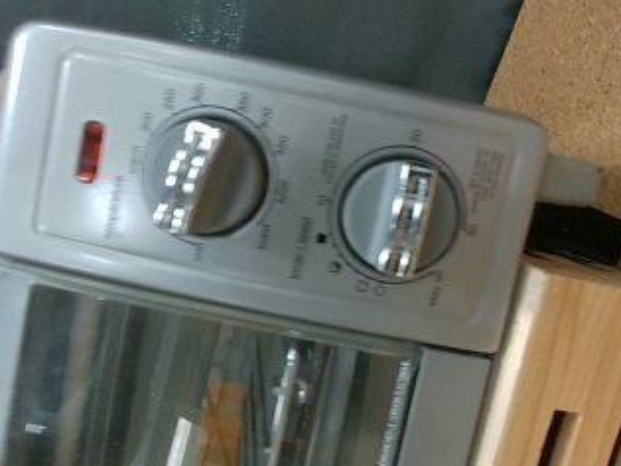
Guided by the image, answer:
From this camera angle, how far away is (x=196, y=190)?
17.0cm

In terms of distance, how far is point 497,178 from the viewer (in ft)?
0.624

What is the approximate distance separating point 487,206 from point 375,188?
3.7 centimetres

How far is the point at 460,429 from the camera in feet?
0.665

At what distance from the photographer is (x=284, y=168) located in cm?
18.8

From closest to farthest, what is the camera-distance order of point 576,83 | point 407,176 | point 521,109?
point 407,176 → point 576,83 → point 521,109

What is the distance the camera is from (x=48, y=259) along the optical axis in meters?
0.199

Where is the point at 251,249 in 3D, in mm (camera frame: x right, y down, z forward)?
(-19, 5, 192)

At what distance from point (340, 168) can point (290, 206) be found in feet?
0.064

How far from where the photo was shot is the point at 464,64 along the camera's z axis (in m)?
0.438

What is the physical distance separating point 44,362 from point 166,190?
82mm

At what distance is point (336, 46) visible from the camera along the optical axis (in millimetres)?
443

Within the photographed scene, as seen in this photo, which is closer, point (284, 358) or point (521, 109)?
point (284, 358)

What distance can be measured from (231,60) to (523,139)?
0.095 meters

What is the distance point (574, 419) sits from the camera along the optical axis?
20.0cm

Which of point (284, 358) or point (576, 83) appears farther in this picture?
point (576, 83)

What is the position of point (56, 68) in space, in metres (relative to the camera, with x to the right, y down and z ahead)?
(-0.081, -0.052, 0.194)
